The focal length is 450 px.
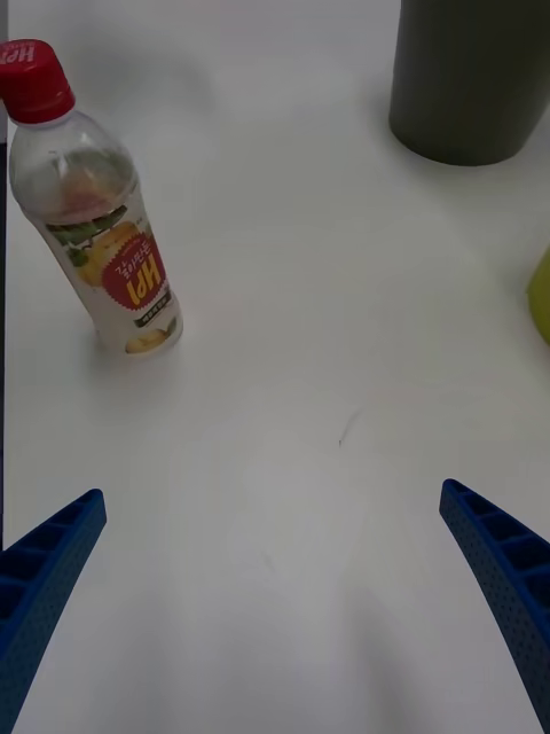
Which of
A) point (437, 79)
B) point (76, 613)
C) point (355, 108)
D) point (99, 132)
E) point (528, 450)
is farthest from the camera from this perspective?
point (355, 108)

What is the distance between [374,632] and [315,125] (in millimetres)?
501

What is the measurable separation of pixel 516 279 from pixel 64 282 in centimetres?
39.7

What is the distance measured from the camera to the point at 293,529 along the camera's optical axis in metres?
0.285

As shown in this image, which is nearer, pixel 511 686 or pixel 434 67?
pixel 511 686

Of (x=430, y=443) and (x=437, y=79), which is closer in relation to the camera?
(x=430, y=443)

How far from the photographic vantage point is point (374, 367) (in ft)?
1.142

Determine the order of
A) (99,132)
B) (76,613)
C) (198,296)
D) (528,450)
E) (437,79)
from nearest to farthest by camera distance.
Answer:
(99,132), (76,613), (528,450), (198,296), (437,79)

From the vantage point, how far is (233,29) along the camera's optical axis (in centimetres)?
62.8

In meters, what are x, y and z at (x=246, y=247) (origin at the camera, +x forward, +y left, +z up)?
(0.411, 0.021, 0.112)

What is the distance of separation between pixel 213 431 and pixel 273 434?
0.138ft

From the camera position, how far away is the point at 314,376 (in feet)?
1.124

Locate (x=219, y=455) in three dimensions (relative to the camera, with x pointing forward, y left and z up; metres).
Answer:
(0.310, 0.035, -0.059)

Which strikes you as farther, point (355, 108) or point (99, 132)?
point (355, 108)

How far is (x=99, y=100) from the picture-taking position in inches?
21.19

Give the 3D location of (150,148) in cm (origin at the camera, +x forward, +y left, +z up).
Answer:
(48.8, 13.0, 24.2)

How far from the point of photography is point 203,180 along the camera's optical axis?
0.460 metres

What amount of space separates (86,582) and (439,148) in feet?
1.645

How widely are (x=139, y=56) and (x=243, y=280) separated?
16.47 inches

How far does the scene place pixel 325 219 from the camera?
432mm

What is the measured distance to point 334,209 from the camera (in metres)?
0.440

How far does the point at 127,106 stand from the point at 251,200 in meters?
0.226

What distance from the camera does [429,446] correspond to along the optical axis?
31.5 cm
